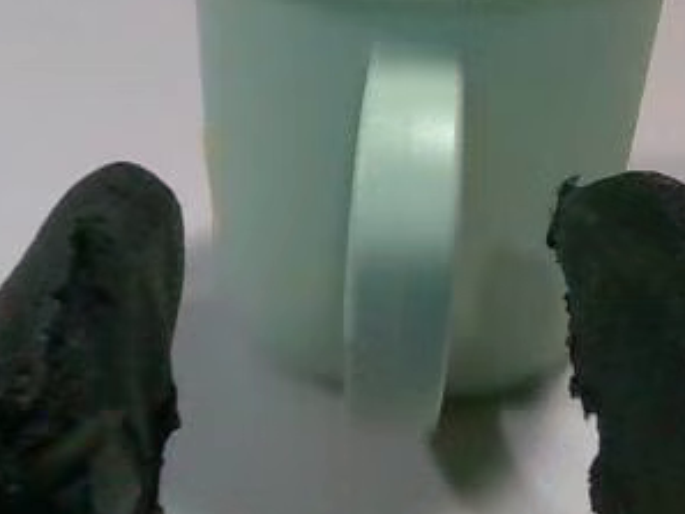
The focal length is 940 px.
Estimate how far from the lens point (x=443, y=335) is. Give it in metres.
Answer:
0.105 meters.
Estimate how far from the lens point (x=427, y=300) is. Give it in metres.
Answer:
0.101 meters.
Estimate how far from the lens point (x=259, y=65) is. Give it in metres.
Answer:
0.146 meters.
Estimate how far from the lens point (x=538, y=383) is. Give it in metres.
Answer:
0.184 meters.
